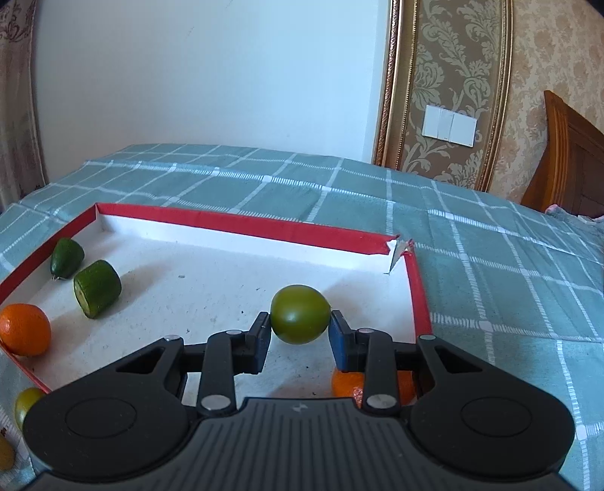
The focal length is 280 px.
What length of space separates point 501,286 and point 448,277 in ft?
0.221

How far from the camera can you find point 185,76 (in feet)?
2.144

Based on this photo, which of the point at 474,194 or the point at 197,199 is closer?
the point at 197,199

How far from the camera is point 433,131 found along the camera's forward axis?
0.662 m

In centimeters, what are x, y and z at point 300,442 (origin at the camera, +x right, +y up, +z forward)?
(0.0, -3.5, 4.4)

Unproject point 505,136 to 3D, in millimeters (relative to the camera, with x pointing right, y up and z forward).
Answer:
(679, 382, 695)

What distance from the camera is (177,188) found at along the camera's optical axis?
0.373m

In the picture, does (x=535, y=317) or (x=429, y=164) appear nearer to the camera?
(x=535, y=317)

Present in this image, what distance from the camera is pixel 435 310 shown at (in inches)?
8.13

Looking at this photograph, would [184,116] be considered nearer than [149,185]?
No

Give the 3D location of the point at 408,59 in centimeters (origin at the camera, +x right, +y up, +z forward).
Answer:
(27.4, 48.5, 55.4)

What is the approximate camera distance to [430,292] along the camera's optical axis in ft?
0.737

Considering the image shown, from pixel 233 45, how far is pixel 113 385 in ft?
2.734

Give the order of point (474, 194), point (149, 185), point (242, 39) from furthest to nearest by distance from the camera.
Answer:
point (242, 39) → point (474, 194) → point (149, 185)

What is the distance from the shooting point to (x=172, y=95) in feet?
2.239

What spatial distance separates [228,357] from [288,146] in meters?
0.782

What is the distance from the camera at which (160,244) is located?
24.7 centimetres

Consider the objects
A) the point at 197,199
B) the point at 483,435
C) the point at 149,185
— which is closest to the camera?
the point at 483,435

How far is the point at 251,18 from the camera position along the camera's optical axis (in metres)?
0.567

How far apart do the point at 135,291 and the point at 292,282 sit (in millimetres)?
128

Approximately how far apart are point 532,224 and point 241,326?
0.513 meters

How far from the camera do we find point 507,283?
240 mm

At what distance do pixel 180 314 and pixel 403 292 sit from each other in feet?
0.533
